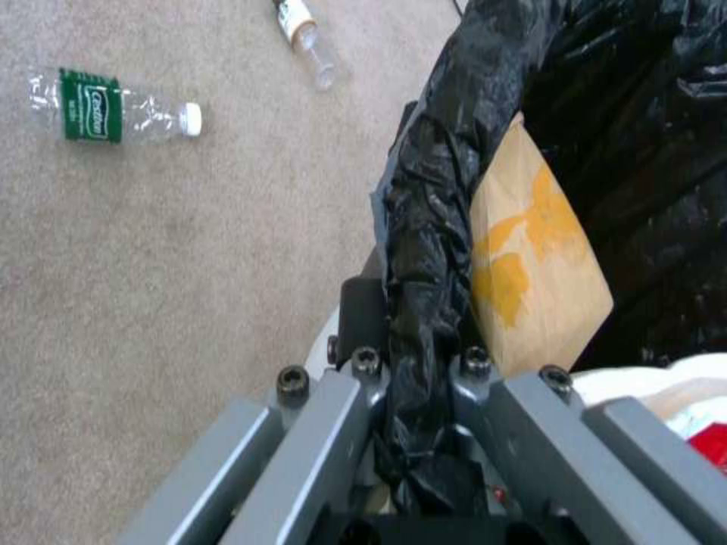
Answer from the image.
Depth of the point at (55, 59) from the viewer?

45.3 centimeters.

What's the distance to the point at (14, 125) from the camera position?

40.5 centimeters.

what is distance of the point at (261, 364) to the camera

44.5 centimeters.

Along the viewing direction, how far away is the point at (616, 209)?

18.4 centimeters.

